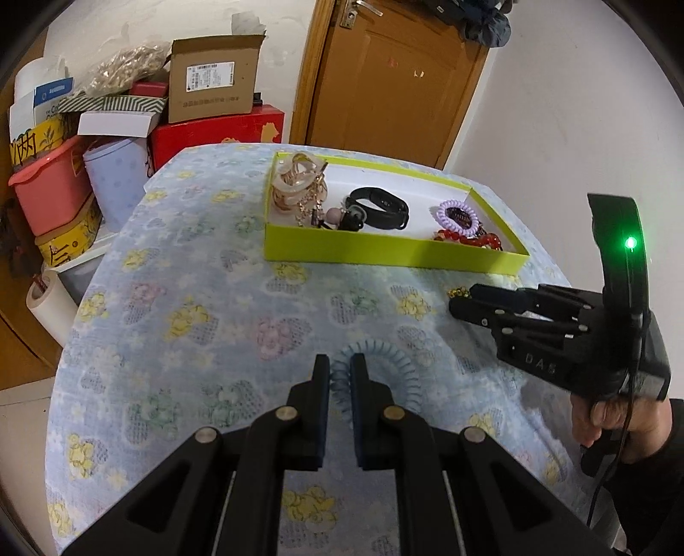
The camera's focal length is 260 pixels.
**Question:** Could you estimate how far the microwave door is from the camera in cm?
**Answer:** I'd need a view that shows the microwave door, and this one doesn't.

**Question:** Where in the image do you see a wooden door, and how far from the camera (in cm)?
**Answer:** x=385, y=77, 75.8 cm

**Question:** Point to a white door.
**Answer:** I can't find the white door in this picture.

